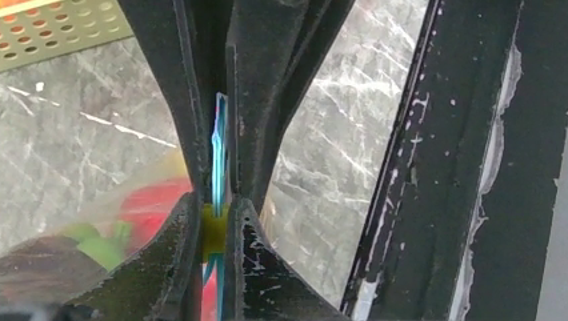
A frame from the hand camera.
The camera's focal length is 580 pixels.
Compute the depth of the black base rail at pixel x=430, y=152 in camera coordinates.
about 42.6 cm
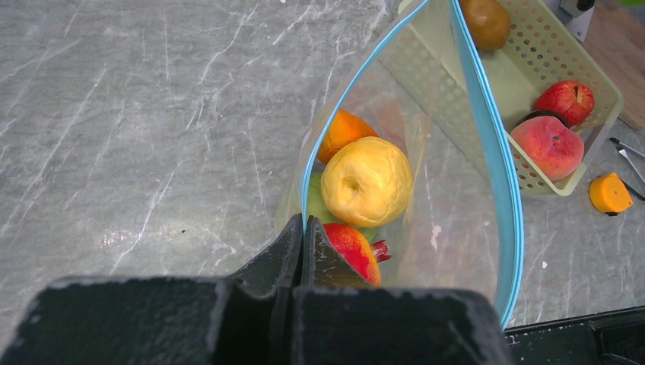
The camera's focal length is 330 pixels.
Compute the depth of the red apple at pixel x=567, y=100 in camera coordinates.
about 44.4 cm
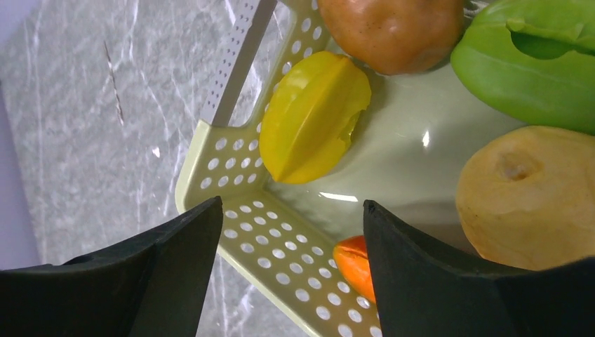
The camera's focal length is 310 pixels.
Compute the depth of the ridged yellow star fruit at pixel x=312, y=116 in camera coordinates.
about 18.0 cm
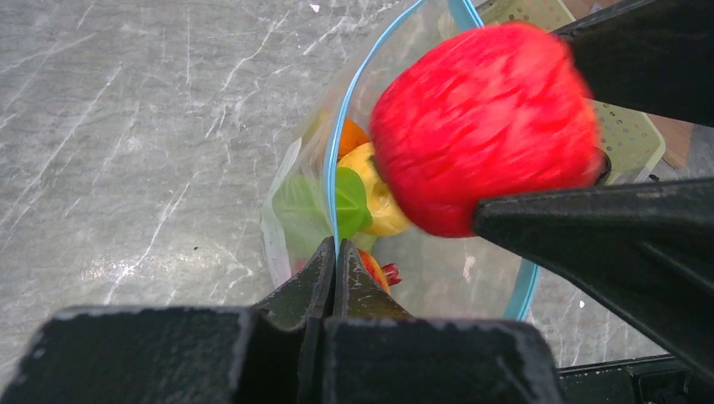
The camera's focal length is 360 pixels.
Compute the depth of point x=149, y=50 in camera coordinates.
about 35.8 cm
